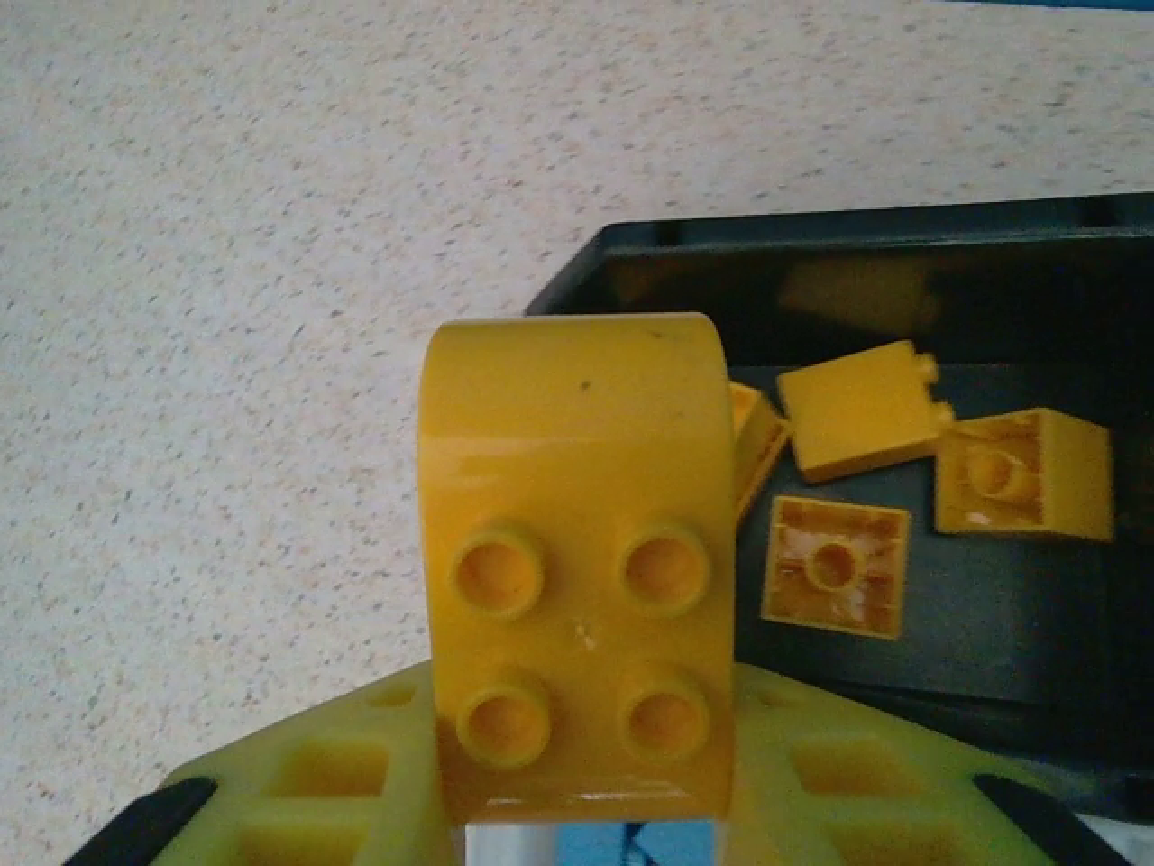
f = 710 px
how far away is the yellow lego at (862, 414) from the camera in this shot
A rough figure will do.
It's about 20cm away.
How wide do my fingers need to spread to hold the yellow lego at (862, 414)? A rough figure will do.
The yellow lego at (862, 414): about 4cm.
